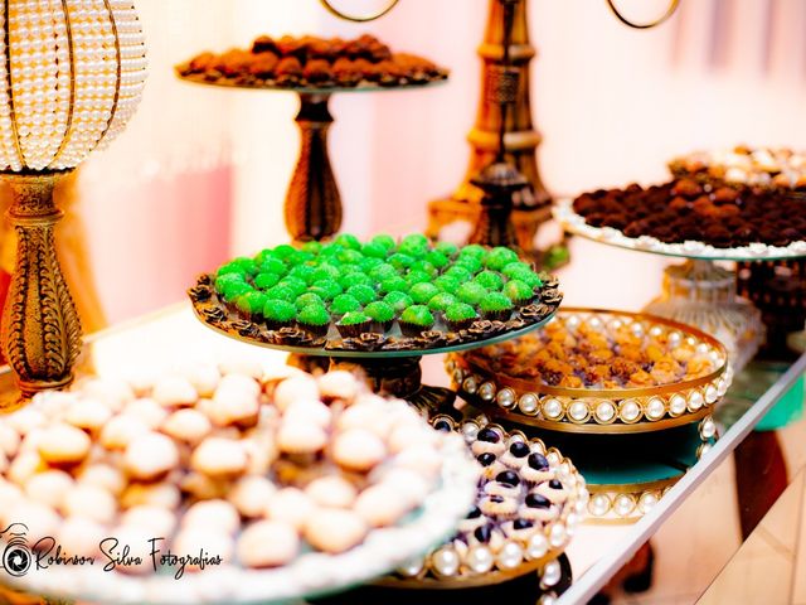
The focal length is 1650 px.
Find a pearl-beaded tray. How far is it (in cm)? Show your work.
Location: (590, 400)
Edge pixels: (454, 385), (731, 377)
Apparent size = √((731 - 454)² + (385 - 377)²) = 277 px
Actual size ≈ 25.5 cm
Distance = focal length × actual size / apparent size = 1650 × 25.5 / 277 = 151.9 cm
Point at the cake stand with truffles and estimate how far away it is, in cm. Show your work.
Location: (378, 305)
Edge pixels: (192, 300), (557, 308)
Apparent size = √((557 - 192)² + (308 - 300)²) = 365 px
Actual size ≈ 32.9 cm
Distance = focal length × actual size / apparent size = 1650 × 32.9 / 365 = 148.7 cm
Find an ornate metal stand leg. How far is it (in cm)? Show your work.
Location: (312, 177)
Edge pixels: (312, 238), (314, 95)
Apparent size = √((314 - 312)² + (238 - 95)²) = 143 px
Actual size ≈ 17.4 cm
Distance = focal length × actual size / apparent size = 1650 × 17.4 / 143 = 200.8 cm
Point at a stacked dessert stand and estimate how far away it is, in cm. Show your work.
Location: (610, 419)
Edge pixels: (454, 386), (715, 436)
Apparent size = √((715 - 454)² + (436 - 386)²) = 266 px
Actual size ≈ 24.5 cm
Distance = focal length × actual size / apparent size = 1650 × 24.5 / 266 = 152.0 cm
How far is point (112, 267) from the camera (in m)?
2.30
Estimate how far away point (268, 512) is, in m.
1.12
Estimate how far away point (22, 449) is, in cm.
117.7
